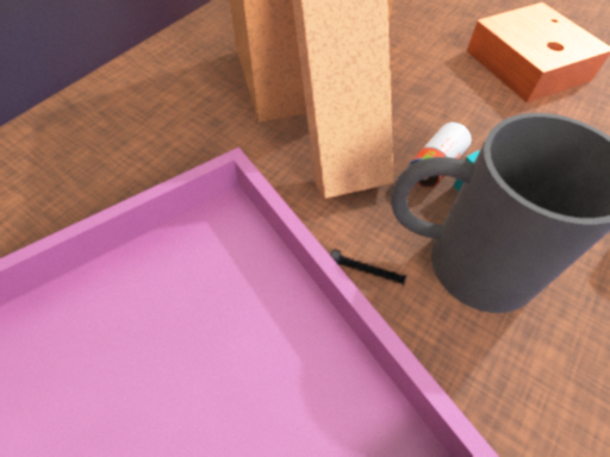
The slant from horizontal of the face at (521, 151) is 90 degrees.
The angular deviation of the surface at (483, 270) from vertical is 0 degrees.
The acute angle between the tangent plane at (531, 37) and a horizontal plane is 0 degrees.
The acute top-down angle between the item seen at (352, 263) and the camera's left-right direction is 20 degrees.
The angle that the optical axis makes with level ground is 56 degrees.
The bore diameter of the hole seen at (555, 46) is 0.016 metres.
